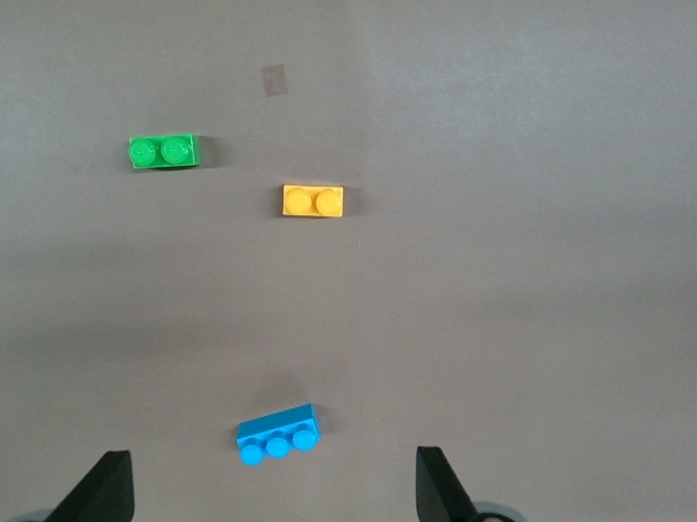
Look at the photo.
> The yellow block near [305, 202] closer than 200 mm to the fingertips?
nope
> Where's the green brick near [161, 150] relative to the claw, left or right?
left
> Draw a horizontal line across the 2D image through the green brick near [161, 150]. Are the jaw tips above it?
nope
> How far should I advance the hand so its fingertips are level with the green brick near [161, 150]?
approximately 325 mm
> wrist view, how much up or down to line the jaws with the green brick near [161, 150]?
up: 159 mm
